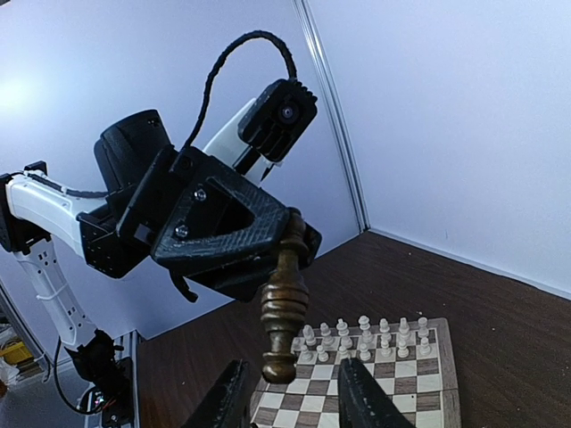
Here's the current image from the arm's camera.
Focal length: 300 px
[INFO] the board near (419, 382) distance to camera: 33 cm.
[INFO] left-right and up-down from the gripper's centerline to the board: Right by 17 cm and down by 25 cm.
